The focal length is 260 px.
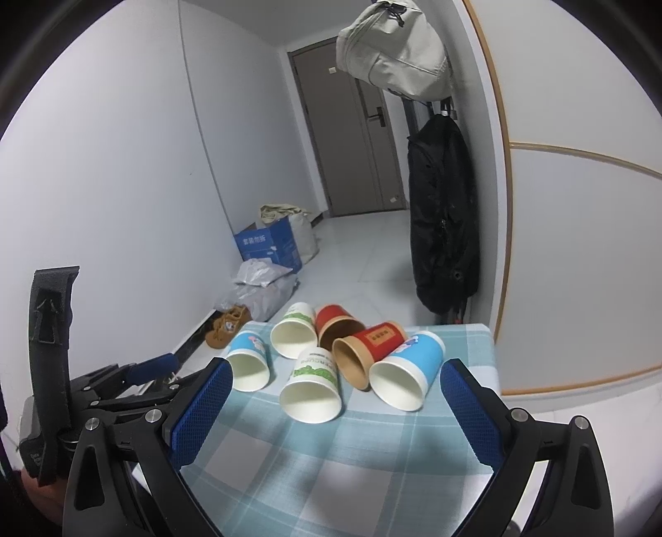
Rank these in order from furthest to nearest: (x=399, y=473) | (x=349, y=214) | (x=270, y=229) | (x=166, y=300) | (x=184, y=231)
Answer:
(x=349, y=214) → (x=270, y=229) → (x=184, y=231) → (x=166, y=300) → (x=399, y=473)

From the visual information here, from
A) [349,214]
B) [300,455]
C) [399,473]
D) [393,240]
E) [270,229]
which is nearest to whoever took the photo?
[399,473]

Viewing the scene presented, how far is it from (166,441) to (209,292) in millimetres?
1456

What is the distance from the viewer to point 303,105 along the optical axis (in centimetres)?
222.0

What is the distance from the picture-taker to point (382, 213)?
2571 mm

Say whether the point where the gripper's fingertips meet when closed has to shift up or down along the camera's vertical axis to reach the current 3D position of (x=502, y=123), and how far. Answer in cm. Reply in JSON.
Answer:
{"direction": "up", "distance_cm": 26.2}

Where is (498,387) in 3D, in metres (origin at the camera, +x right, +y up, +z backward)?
(0.200, -0.125, -0.250)

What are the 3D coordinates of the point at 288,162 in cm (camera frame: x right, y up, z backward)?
(-45.6, 117.2, -217.9)

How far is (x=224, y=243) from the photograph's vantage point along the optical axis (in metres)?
1.458

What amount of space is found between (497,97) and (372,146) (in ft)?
7.887

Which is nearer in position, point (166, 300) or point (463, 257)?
point (463, 257)

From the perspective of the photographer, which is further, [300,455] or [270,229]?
[270,229]

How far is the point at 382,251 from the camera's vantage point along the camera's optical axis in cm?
175.1

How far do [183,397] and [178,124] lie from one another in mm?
1600

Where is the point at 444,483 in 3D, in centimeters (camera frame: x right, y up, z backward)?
(10.3, -18.9, -17.4)

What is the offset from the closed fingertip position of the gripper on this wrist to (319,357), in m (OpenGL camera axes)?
(-0.023, -0.052, -0.181)

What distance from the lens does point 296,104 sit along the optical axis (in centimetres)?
219.9

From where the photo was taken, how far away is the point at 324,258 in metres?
1.859

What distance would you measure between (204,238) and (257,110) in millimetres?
1256

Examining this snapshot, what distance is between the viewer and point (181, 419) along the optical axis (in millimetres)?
64

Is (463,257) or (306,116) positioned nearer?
(463,257)

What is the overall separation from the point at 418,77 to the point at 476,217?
31.9 centimetres

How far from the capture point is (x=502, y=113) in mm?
235

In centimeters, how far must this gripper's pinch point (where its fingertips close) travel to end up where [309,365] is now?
17.3

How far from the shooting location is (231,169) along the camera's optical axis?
1500mm

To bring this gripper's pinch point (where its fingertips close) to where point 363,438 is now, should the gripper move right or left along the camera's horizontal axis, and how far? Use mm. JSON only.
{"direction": "right", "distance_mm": 28}

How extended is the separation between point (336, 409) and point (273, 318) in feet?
3.544
